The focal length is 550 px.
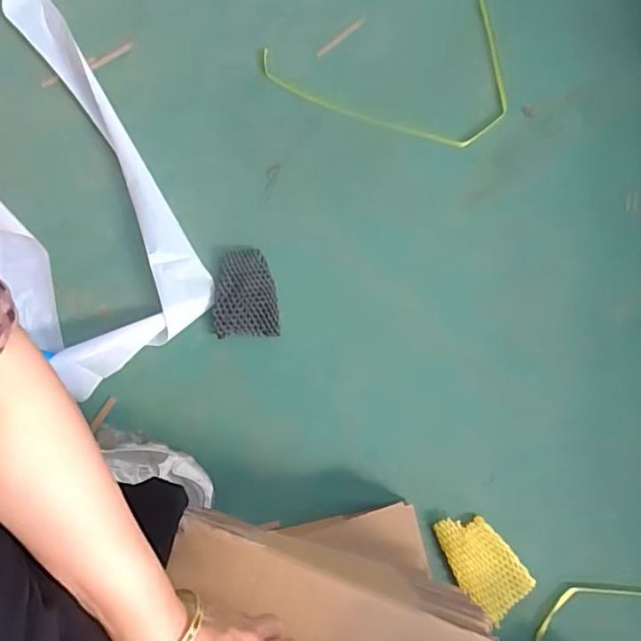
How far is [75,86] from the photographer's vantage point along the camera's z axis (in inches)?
30.42

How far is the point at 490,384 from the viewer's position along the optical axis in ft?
2.39

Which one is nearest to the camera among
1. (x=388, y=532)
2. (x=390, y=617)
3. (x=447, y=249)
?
(x=390, y=617)

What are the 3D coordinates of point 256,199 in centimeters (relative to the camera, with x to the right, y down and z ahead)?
(-9.1, -17.1, 77.7)

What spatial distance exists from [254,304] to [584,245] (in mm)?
455

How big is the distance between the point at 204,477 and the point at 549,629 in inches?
18.10

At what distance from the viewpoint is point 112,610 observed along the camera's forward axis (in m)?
0.31

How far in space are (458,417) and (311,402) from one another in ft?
0.64

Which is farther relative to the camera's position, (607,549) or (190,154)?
(190,154)

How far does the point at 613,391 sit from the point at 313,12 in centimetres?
68.5

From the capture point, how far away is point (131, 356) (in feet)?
2.32

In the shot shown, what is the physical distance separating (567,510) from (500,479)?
0.311 feet

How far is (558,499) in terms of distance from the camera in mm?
712

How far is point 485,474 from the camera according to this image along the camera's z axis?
71.4cm

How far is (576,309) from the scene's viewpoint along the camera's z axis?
0.73 metres

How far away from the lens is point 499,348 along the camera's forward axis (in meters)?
0.72

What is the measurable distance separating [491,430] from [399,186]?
0.35 meters

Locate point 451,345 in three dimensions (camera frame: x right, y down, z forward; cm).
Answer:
(17.2, 3.3, 72.2)

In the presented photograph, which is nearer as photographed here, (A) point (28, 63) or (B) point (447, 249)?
(B) point (447, 249)

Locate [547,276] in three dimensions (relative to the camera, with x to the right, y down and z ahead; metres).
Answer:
(0.292, -0.056, 0.708)

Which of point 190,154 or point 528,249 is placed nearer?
point 528,249

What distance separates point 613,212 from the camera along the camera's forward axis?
78.0 centimetres

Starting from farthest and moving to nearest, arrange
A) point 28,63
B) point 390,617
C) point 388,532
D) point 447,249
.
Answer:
point 28,63 → point 447,249 → point 388,532 → point 390,617
